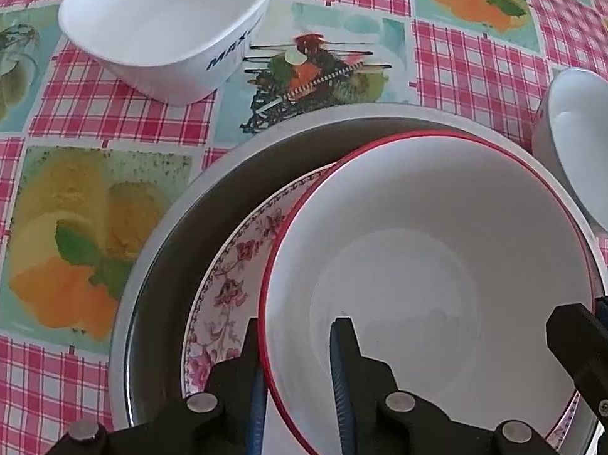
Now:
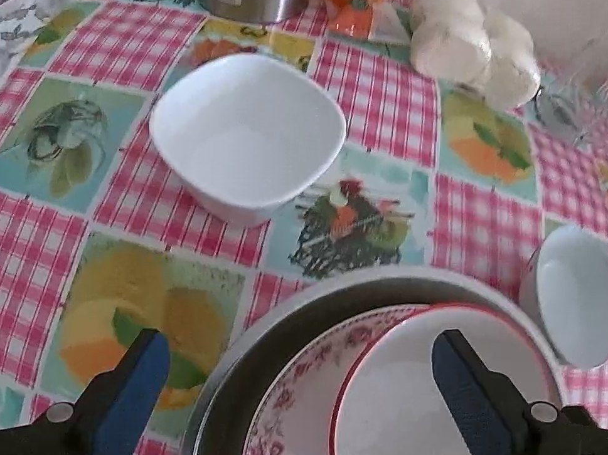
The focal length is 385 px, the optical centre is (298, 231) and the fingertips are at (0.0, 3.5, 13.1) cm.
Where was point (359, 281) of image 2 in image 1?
[309, 127]
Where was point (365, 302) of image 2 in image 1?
[323, 154]
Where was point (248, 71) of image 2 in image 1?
out of view
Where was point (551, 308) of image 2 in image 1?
[575, 167]
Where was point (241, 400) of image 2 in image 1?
[182, 303]
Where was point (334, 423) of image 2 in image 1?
[260, 309]
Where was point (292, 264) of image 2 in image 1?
[245, 133]
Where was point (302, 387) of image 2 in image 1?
[255, 275]
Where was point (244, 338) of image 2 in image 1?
[170, 216]
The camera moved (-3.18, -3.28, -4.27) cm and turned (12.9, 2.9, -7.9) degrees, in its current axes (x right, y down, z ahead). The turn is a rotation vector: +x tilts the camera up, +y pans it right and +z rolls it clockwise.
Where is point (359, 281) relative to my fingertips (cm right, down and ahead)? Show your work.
Match in image 1: (309, 127)
Lens distortion: small
With the camera's turn undone = (309, 127) rotated by (-12.9, -2.9, 7.9) degrees = (297, 217)
Shift in y = 217 − 281 = -64 px
Pixels from centre = 217 − 231 = -14 px
Depth = (focal length × move down − pixels from centre × move ahead) / shift = (385 × (-3.28) − (-14) × (-4.27)) / (-64) = (-1262.8 − 59.78) / (-64) = -1322.58 / (-64) = 20.7 cm
Right of the camera = (x − centre x) × depth / focal length = (359 − 298) × 20.7 / 385 = 3.3 cm
Down from the camera = (y − centre y) × depth / focal length = (281 − 231) × 20.7 / 385 = 2.7 cm
From the fingertips = (right, down, depth) − fingertips = (3.3, 2.7, 20.7) − (0.0, 3.5, 13.1) = (3.3, -0.8, 7.6) cm
Between the fingers? no
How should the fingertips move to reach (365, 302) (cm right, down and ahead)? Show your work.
Match in image 1: (323, 154)
Lens distortion: small
With the camera's turn undone = (323, 154) rotated by (-12.9, -2.9, 7.9) degrees = (307, 244)
Shift in x = 307 − 365 = -58 px
Pixels from centre = 307 − 298 = 9 px
Depth = (focal length × move right − pixels from centre × move ahead) / shift = (385 × (-3.18) − 9 × (-4.27)) / (-58) = (-1224.3 − (-38.43)) / (-58) = -1185.87 / (-58) = 20.4 cm
Right of the camera = (x − centre x) × depth / focal length = (365 − 298) × 20.4 / 385 = 3.6 cm
Down from the camera = (y − centre y) × depth / focal length = (302 − 231) × 20.4 / 385 = 3.8 cm
From the fingertips = (right, down, depth) − fingertips = (3.6, 3.8, 20.4) − (0.0, 3.5, 13.1) = (3.6, 0.3, 7.3) cm
Between the fingers? no
